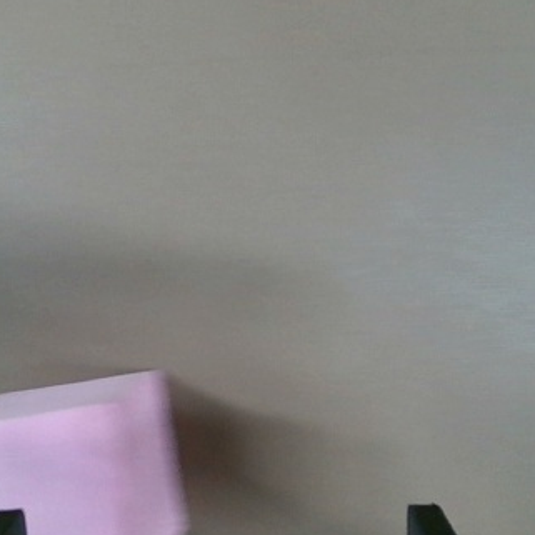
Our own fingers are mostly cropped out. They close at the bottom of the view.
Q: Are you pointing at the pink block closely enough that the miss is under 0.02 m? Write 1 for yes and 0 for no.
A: 0
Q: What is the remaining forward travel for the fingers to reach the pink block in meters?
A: 0.014 m
